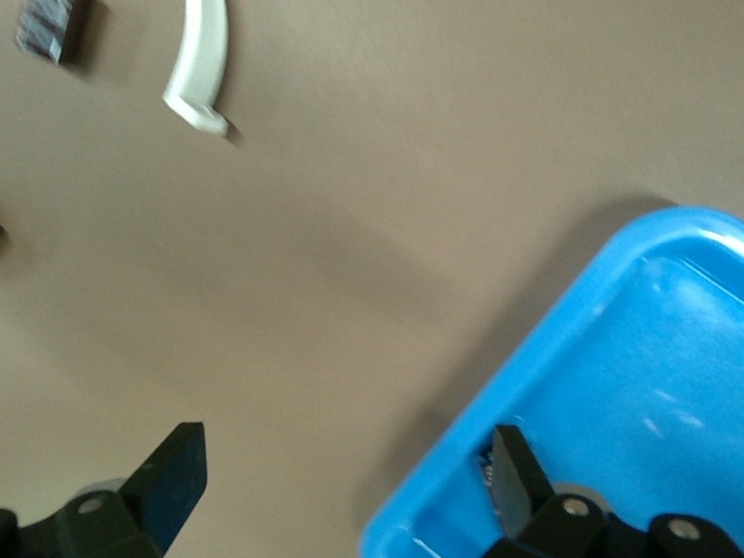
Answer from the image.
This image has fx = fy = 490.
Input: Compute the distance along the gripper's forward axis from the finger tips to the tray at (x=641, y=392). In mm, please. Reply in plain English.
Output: Looking down the gripper's axis, the fingertips are behind the tray at (x=641, y=392) by 80 millimetres.
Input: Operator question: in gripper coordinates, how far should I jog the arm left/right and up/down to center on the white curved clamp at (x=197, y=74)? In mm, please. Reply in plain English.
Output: To center the white curved clamp at (x=197, y=74) on the tool axis, the gripper moves 89 millimetres left and 157 millimetres up.
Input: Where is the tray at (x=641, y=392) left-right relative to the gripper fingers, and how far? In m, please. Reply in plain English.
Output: The left/right displacement of the tray at (x=641, y=392) relative to the tool tip is 0.142 metres right.
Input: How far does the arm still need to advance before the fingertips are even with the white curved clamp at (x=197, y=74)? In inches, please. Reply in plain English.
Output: Depth-wise, along the approach, the white curved clamp at (x=197, y=74) lies in front of the fingers by 4.5 inches.
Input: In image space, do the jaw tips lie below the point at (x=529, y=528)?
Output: No.
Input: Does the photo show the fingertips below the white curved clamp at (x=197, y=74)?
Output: Yes.
